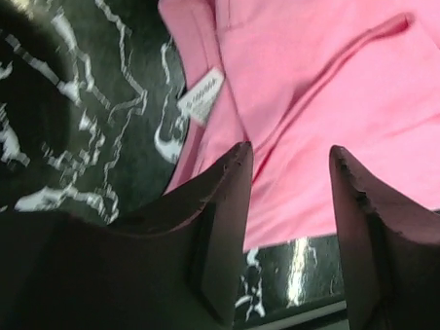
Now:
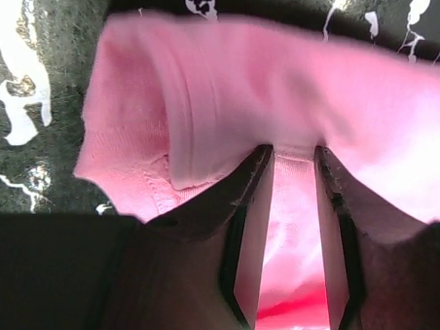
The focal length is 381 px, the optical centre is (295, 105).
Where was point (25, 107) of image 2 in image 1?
out of view
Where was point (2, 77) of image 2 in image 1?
out of view
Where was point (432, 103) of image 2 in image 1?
out of view
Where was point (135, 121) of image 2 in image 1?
out of view
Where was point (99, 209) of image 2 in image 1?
[163, 49]
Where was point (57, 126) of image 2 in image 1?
out of view
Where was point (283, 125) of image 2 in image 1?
out of view
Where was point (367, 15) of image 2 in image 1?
out of view
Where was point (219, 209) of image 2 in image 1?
on the gripper
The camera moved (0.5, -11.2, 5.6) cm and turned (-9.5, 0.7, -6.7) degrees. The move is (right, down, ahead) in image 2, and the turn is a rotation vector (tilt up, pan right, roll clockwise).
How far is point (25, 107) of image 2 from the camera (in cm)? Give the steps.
Same point in image 1: out of view, so can't triangulate
Depth ≈ 10.9 cm
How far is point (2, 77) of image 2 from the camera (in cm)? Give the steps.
Same point in image 1: out of view, so can't triangulate
Depth ≈ 10.2 cm
